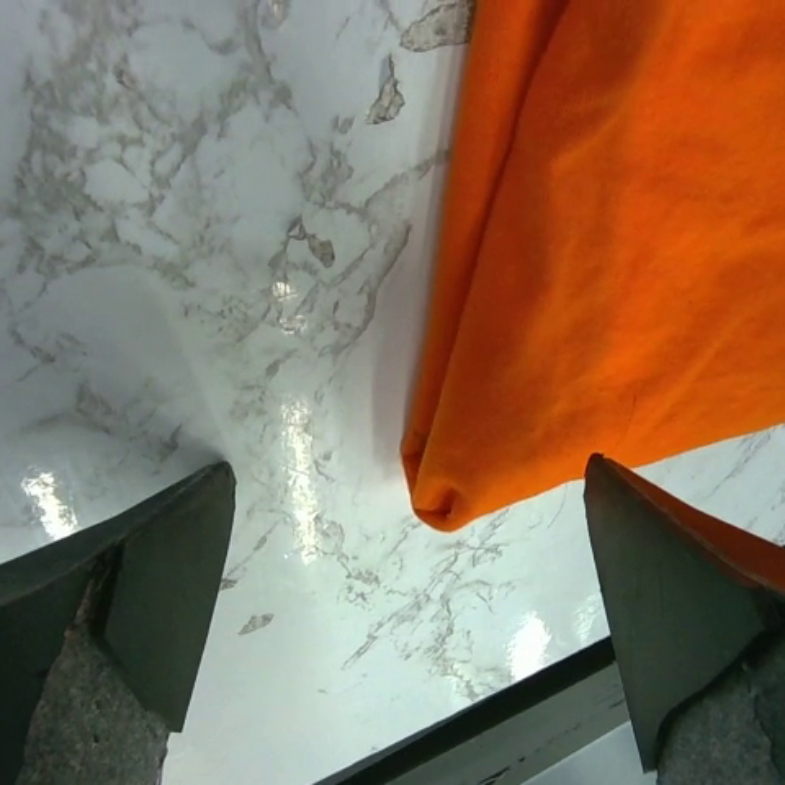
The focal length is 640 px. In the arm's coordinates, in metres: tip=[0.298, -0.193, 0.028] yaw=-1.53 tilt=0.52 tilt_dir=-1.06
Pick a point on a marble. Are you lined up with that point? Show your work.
Marble: pixel (159, 211)
Spot straight below the gripper: (369, 423)
Offset right in the picture ≈ -0.037 m
Offset up in the picture ≈ 0.064 m
Picture right, in the arm's axes = (cos(yaw), sin(yaw)) = (cos(-1.53), sin(-1.53)) = (0.041, -0.999)
Picture up, in the arm's axes = (-sin(yaw), cos(yaw)) = (0.999, 0.041)
Move = offset right × picture right + offset up × picture up = -0.037 × (0.041, -0.999) + 0.064 × (0.999, 0.041) = (0.062, 0.040) m
Goal = tip + move = (0.298, -0.193) + (0.062, 0.040) = (0.360, -0.153) m
Length of the move = √(0.062² + 0.040²) = 0.074 m
Lined up (within 0.02 m)? 0.074 ≥ 0.02, so no
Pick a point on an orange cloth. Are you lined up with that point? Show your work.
Orange cloth: pixel (682, 260)
Spot straight below the gripper: (369, 423)
Offset right in the picture ≈ 0.077 m
Offset up in the picture ≈ 0.037 m
Picture right, in the arm's axes = (cos(yaw), sin(yaw)) = (cos(-1.53), sin(-1.53)) = (0.041, -0.999)
Picture up, in the arm's axes = (-sin(yaw), cos(yaw)) = (0.999, 0.041)
Move = offset right × picture right + offset up × picture up = 0.077 × (0.041, -0.999) + 0.037 × (0.999, 0.041) = (0.040, -0.075) m
Goal = tip + move = (0.298, -0.193) + (0.040, -0.075) = (0.338, -0.268) m
Length of the move = √(0.040² + (-0.075)²) = 0.085 m
Lined up (within 0.02 m)? 0.085 ≥ 0.02, so no
